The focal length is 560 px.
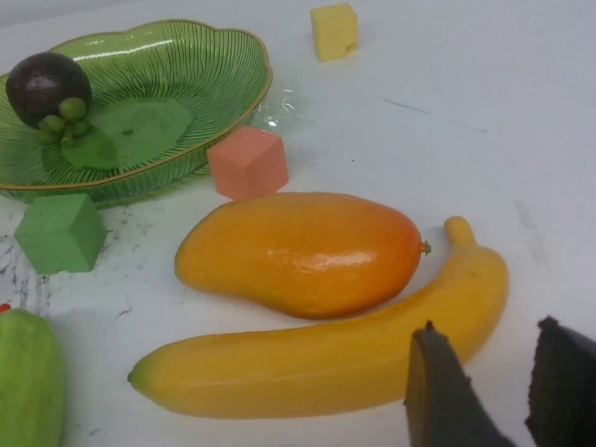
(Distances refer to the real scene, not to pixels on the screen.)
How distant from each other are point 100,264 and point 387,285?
0.183m

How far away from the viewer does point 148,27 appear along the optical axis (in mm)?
503

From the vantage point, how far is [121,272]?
0.335 m

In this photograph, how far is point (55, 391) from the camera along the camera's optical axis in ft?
0.822

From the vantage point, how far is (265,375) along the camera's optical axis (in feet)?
0.747

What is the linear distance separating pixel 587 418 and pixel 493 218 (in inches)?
9.52

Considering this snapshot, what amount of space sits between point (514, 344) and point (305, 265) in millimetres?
103

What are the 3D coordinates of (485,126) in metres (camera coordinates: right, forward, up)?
(0.129, 0.399, 0.067)

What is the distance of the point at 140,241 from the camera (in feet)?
1.163

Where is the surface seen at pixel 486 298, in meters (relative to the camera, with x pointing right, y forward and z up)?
(0.081, 0.248, -0.032)

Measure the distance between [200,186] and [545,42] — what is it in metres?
0.308

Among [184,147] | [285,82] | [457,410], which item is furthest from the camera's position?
[285,82]

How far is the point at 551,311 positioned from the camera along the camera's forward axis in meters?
0.275

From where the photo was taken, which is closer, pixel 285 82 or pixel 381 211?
pixel 381 211

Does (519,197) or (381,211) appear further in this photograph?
(519,197)

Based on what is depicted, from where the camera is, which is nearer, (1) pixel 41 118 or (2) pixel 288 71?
(1) pixel 41 118

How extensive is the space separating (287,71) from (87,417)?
0.348 meters

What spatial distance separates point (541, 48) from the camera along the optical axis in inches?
18.51

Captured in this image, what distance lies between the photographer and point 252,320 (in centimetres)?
29.3

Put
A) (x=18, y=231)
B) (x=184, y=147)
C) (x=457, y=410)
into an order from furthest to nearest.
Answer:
(x=184, y=147), (x=18, y=231), (x=457, y=410)

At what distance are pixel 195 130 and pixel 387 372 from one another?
0.898 feet

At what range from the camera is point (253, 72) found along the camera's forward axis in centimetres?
43.7

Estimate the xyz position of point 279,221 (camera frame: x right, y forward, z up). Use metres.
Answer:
(-0.009, 0.271, 0.001)
